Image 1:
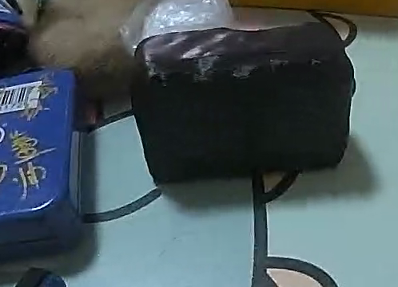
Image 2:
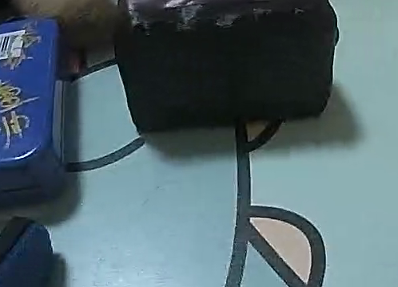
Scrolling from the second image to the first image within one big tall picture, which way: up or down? Up
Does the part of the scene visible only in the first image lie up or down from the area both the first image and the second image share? Up
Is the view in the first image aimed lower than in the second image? No
